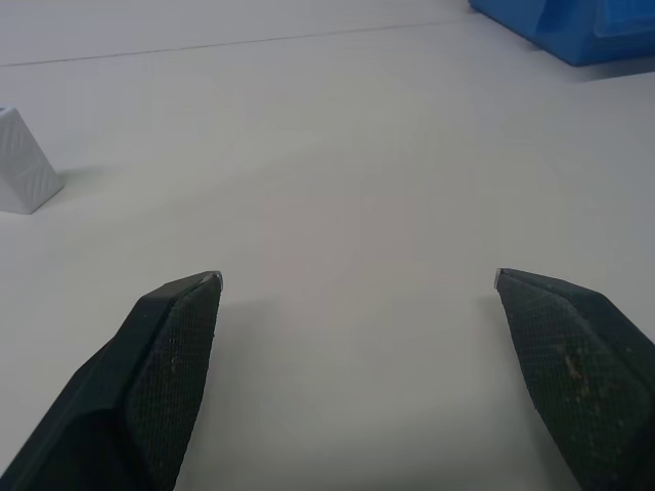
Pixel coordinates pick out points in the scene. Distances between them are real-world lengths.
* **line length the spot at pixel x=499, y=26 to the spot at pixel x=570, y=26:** 3.6 inches
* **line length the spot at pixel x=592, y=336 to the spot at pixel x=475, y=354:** 1.6 inches
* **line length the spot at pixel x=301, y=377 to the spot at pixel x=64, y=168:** 5.9 inches
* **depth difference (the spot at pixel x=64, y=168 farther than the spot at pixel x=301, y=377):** 3.0 inches
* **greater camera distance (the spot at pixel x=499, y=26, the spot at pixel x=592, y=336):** the spot at pixel x=499, y=26
